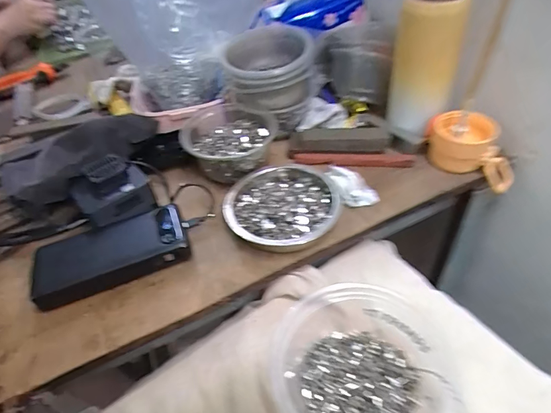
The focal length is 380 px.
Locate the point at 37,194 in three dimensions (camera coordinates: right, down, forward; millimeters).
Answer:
(-272, -14, 429)

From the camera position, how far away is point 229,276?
0.375 meters

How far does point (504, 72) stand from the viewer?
0.382 metres

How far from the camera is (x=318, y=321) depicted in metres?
0.354

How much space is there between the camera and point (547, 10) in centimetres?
33.3

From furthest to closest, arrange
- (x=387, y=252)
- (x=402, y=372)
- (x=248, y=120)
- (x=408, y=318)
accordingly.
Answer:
(x=248, y=120) > (x=387, y=252) > (x=408, y=318) > (x=402, y=372)

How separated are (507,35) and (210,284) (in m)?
0.368

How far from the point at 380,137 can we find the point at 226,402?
0.344m

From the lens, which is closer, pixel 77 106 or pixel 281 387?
pixel 281 387

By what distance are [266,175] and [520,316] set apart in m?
0.429

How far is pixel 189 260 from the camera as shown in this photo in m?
0.395

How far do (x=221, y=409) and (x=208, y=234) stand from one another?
0.178 meters

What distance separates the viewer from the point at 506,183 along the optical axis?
44.9 cm

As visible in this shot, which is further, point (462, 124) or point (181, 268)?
point (462, 124)

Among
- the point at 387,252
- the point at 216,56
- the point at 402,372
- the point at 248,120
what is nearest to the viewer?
the point at 402,372

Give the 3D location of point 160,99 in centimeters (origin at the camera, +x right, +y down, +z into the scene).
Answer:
(-17.2, -16.0, 56.1)

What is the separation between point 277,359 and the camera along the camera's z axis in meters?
0.335

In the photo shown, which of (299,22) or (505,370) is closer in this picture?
(505,370)

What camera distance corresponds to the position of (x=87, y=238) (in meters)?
0.401

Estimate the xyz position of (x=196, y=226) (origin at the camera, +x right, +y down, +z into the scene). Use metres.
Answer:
(-0.089, 0.023, 0.421)

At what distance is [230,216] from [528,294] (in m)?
0.446

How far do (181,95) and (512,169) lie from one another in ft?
1.464

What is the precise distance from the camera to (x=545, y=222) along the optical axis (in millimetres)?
493
